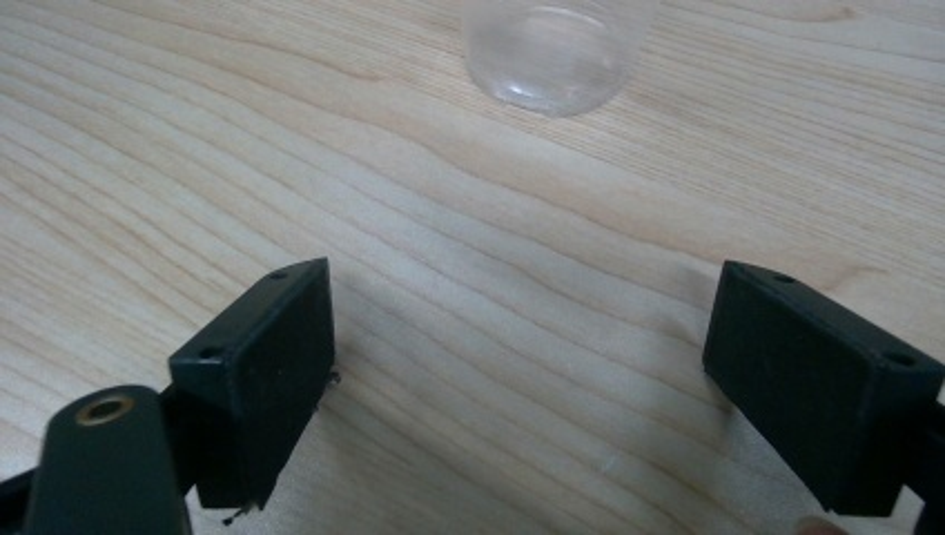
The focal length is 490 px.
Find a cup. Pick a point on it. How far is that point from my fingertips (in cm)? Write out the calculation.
Where the fingertips would meet: pixel (510, 295), depth ≈ 11.2 cm
Cup: pixel (556, 50), depth ≈ 14.5 cm
Ahead = object depth - fingertip depth = 14.5 - 11.2 = 3.3 cm
Right of the fingertips ≈ 1.7 cm
Down from the fingertips ≈ -7.2 cm
Straight-line distance = √(ahead² + right² + down²) = √(3.3² + 1.7² + (-7.2)²) = 8.1 cm
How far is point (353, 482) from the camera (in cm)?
9.2
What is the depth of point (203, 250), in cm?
11.5
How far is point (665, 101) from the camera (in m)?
0.138
